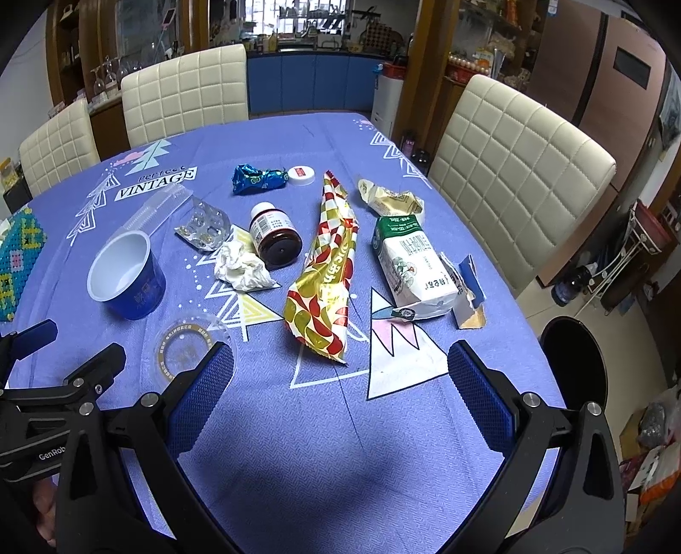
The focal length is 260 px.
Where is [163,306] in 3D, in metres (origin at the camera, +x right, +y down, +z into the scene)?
(-0.178, 0.033, 0.222)

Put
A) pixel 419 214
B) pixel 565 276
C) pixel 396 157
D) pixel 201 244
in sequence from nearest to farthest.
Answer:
pixel 201 244 < pixel 419 214 < pixel 396 157 < pixel 565 276

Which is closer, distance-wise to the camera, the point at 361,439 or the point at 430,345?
the point at 361,439

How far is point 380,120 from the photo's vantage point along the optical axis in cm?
188.9

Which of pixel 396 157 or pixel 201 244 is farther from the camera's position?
pixel 396 157

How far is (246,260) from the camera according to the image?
0.774 ft

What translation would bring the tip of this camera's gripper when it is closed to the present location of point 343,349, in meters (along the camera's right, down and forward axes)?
(0.002, 0.025, 0.080)

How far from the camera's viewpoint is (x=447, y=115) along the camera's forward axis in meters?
1.397

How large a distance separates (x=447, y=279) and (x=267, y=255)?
16.6 cm

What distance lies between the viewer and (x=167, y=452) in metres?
0.043

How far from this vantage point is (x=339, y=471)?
0.503ft

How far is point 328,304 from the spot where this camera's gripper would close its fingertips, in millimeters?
91

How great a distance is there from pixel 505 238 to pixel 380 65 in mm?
1933

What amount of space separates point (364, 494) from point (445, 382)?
0.382 ft

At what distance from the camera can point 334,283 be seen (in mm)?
227

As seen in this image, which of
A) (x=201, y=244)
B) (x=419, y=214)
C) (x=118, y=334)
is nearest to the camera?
(x=118, y=334)

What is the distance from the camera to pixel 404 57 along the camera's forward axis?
54.55 inches

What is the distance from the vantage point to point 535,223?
35.7 centimetres

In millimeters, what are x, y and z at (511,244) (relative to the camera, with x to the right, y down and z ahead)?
(328, -56, 422)

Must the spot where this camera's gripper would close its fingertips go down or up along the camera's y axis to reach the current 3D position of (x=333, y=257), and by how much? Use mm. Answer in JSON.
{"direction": "up", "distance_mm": 51}

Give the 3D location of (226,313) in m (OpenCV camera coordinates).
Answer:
(-0.105, 0.037, 0.226)

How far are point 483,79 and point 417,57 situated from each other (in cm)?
147.4

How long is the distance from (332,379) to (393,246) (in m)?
0.129

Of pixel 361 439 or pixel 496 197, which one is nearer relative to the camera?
pixel 361 439

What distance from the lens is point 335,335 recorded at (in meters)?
0.209

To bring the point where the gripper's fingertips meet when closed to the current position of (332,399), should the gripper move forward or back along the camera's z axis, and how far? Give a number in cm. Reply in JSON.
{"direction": "forward", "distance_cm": 5.9}

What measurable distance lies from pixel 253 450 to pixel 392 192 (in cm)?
32.4
